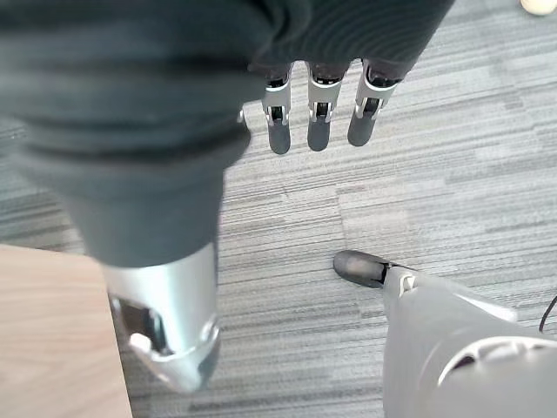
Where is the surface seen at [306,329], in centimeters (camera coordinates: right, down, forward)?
(8.1, 21.0, 53.9)

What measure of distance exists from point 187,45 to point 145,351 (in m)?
0.08

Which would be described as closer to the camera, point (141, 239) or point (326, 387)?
point (141, 239)

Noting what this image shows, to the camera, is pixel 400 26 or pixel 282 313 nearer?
pixel 400 26

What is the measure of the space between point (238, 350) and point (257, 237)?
8.95 inches

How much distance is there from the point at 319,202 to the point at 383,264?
0.17m

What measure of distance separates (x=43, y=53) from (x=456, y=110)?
728mm

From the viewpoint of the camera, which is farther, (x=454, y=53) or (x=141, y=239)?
(x=454, y=53)

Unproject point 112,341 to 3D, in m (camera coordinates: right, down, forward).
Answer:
(-0.310, 0.242, 0.561)

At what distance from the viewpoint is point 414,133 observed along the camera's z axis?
23.01 inches

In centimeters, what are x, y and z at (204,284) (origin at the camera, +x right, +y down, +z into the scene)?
(-1.7, 1.7, 7.7)

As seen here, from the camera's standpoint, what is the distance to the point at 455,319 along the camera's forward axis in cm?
20.9

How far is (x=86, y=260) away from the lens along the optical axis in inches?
22.57

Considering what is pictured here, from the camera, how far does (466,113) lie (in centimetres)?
57.8

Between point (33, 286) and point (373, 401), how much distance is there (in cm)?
63.8

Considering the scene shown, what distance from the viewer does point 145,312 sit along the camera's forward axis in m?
0.07

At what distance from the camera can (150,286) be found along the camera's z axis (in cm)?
6.9

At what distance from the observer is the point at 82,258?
1.863 ft

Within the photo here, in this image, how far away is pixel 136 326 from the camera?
0.247 feet

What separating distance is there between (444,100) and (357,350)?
55.0cm

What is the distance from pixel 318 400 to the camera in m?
0.52
